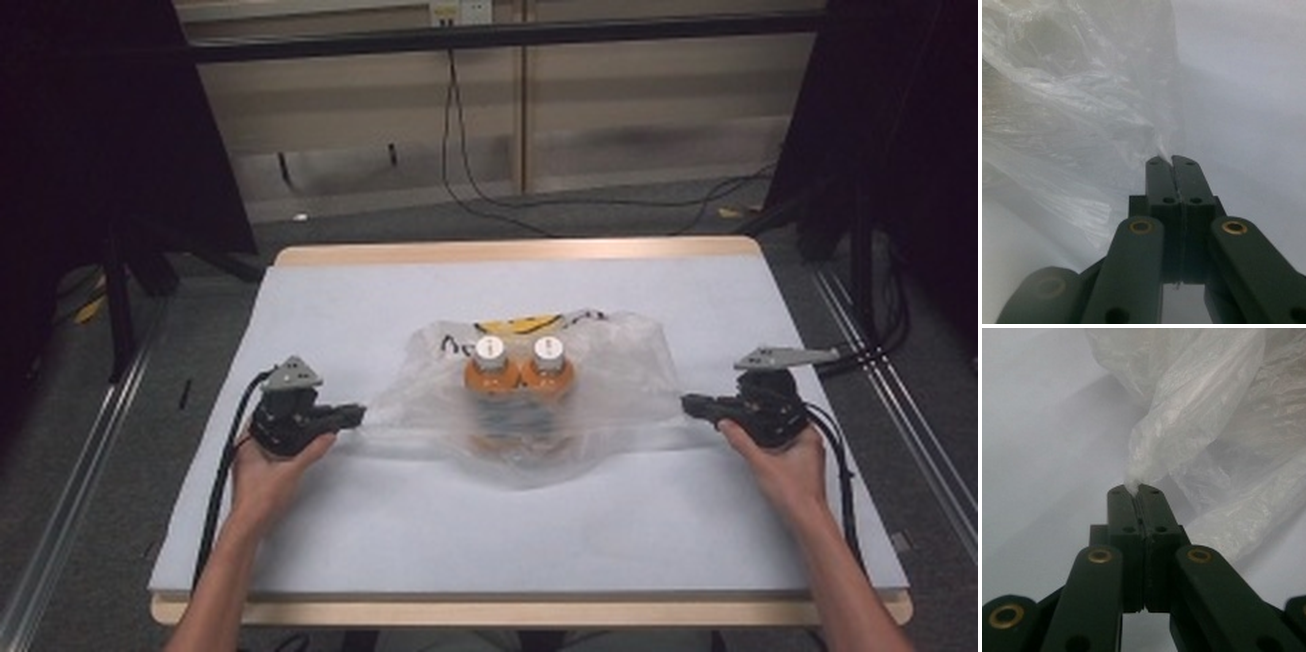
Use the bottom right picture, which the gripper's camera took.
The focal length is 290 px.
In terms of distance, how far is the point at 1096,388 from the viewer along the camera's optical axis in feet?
0.63

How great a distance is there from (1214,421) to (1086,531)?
7.4 cm

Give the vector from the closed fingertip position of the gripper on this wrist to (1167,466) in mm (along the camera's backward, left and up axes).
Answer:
(-8, -15, 17)

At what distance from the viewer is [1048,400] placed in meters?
0.18

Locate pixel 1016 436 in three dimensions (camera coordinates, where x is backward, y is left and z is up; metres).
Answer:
(-0.159, 0.073, 0.031)

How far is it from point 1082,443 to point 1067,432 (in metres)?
0.01

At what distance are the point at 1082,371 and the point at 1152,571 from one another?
0.541 ft

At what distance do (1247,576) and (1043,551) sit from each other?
91 mm

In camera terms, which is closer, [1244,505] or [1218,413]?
[1218,413]

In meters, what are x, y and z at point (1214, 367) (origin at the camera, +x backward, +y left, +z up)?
(-0.110, -0.025, 0.044)

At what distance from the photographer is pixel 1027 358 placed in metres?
0.20

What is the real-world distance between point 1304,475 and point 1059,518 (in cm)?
11.7

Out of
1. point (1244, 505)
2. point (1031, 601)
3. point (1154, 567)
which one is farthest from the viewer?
point (1244, 505)

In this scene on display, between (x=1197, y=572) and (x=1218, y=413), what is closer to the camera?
(x=1197, y=572)

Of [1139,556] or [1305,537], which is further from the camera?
[1305,537]

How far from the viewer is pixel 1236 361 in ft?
0.37

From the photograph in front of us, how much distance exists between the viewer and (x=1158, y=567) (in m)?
0.08

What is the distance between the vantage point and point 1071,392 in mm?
186

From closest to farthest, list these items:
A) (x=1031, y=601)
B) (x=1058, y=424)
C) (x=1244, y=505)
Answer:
(x=1031, y=601) → (x=1244, y=505) → (x=1058, y=424)

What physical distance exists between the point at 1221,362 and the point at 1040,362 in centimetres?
13.9

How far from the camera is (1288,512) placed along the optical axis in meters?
0.15

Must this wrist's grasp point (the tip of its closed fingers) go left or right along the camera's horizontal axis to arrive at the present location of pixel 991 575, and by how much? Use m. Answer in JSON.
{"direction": "left", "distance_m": 0.059}

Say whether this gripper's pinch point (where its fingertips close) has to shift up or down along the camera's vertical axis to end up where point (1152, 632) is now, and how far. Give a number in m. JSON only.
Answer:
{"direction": "down", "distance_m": 0.049}

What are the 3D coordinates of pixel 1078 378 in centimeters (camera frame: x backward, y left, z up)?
(-19.5, 4.5, 7.6)

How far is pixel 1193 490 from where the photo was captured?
152 mm

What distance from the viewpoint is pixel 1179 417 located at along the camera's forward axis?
0.11m

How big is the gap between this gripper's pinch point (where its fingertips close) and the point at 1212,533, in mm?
42
